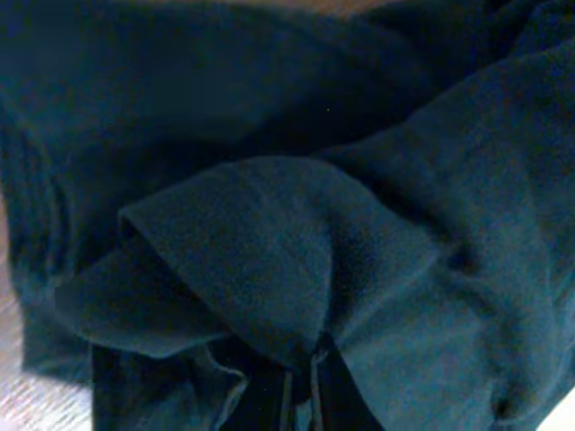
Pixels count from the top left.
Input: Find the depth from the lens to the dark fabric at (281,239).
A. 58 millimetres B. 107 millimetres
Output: B
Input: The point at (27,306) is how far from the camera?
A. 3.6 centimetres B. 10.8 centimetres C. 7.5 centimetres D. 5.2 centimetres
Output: B
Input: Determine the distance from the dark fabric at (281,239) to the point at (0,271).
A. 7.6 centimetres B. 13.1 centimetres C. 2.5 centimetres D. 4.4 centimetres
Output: A
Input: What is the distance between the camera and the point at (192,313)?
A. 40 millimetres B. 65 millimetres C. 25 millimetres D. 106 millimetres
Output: D
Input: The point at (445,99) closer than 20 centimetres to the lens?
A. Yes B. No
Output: A
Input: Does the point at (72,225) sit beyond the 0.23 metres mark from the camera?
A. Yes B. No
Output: B
